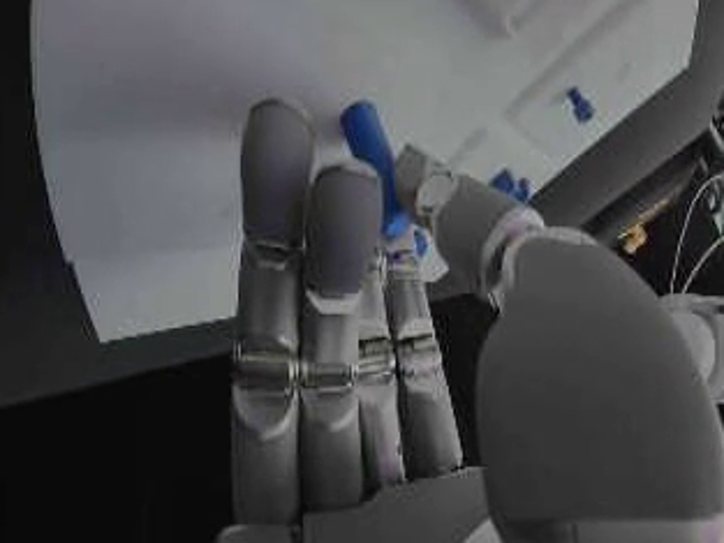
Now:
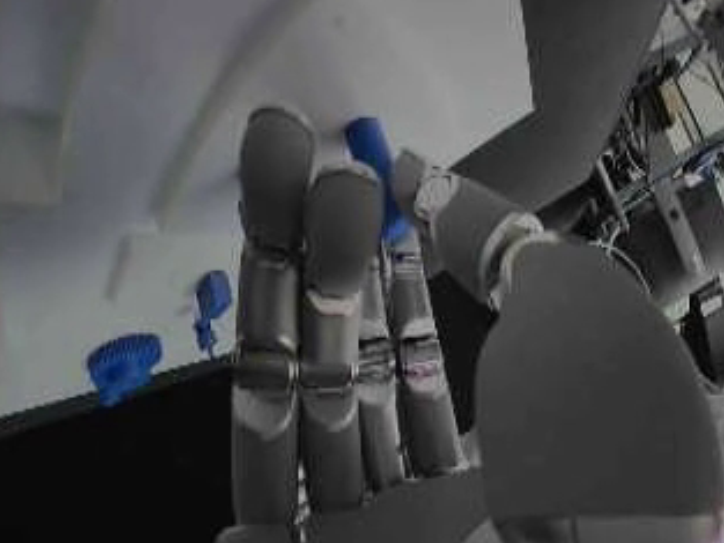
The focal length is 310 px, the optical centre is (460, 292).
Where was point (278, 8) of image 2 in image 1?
[621, 6]
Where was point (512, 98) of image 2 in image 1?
[680, 60]
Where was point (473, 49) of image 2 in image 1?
[672, 31]
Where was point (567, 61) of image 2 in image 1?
[709, 33]
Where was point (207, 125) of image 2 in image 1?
[568, 59]
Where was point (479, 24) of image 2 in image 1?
[678, 17]
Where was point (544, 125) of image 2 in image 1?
[690, 79]
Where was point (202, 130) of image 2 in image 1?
[565, 61]
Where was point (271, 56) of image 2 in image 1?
[609, 28]
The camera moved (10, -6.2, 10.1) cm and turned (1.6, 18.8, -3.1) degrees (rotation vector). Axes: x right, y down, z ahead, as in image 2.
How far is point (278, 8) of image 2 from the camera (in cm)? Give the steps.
In image 1: (621, 6)
Lens distortion: too large to triangulate
Estimated depth ≈ 6.3 cm
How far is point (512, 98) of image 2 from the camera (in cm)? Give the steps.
In image 1: (680, 60)
Lens distortion: too large to triangulate
Estimated depth ≈ 17.7 cm
